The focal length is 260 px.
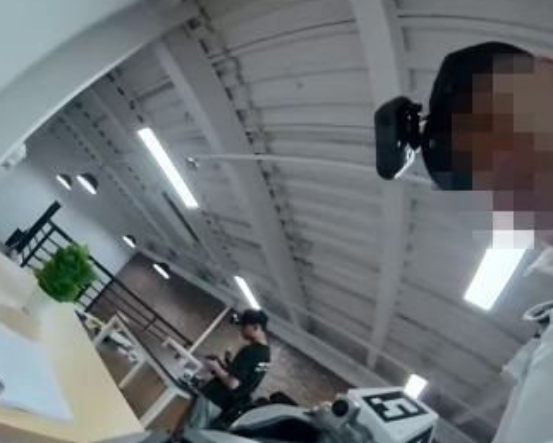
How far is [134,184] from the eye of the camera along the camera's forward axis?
4.523 meters

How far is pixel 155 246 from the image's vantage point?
15.297 feet

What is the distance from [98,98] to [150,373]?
3.935m

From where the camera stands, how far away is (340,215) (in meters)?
2.907

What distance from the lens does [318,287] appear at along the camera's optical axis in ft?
13.049

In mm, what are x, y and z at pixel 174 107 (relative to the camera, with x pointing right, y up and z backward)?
(-1117, 1429, -3014)

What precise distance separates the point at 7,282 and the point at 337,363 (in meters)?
4.633

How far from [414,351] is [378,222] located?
83.96 inches

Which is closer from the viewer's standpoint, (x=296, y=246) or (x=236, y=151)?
(x=236, y=151)

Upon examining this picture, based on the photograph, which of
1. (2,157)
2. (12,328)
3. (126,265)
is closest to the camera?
(12,328)

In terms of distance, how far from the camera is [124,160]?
446.4cm

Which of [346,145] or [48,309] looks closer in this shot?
[48,309]

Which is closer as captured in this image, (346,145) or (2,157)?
(2,157)

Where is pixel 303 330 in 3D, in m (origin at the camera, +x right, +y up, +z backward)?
(0.545, -1.867, -4.446)

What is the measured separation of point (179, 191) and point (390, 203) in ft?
7.627

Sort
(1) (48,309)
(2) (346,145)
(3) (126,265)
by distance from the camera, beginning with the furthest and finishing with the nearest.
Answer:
(3) (126,265) → (2) (346,145) → (1) (48,309)

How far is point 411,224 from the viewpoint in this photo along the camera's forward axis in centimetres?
244.9

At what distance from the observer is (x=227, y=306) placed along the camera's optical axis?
444.8cm

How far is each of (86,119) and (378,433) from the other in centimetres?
573.6

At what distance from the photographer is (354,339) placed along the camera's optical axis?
381.6 centimetres

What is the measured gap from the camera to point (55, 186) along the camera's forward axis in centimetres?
393.3

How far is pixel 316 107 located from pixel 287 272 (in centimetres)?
233.6

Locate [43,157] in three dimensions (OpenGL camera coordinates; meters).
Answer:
(-4.129, 1.567, -3.754)
